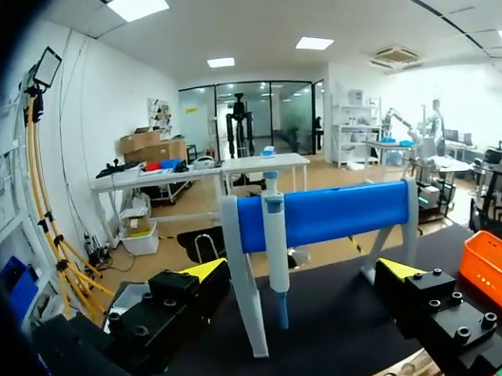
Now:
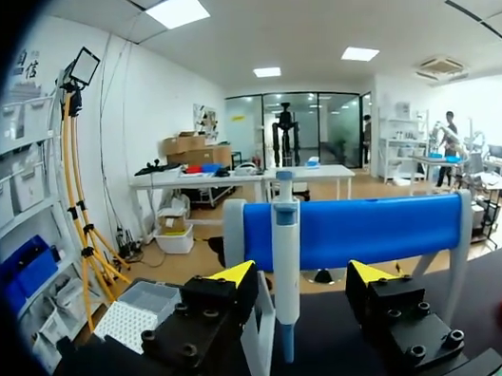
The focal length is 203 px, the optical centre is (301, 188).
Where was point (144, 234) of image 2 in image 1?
[110, 238]
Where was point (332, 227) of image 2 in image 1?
[307, 212]
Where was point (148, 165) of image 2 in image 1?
[108, 166]
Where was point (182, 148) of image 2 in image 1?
[138, 145]
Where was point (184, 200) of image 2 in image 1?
[145, 199]
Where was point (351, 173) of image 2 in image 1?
[306, 160]
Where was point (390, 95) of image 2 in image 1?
[343, 83]
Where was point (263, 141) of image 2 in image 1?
[217, 132]
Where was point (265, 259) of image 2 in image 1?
[258, 243]
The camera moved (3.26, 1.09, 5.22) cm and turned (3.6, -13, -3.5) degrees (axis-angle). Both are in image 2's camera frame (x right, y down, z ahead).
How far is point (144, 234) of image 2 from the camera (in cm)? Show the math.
In image 1: (110, 238)
Lens distortion: too large to triangulate
Depth by eye ≈ 184.0 cm
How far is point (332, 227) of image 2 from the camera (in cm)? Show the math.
In image 1: (307, 212)
Lens distortion: small
Without the rotation = (307, 212) rotated by (-3.6, 13, 3.5) degrees = (353, 228)
Parallax in x = 353 - 332 = 21 px
Pixels from centre = 353 - 301 = 52 px
Depth = (focal length × move right - pixels from centre × move ahead) / parallax = (203 × 3.26 - 52 × 5.22) / 21 = (661.78 - 271.44) / 21 = 390.34 / 21 = 18.6 cm
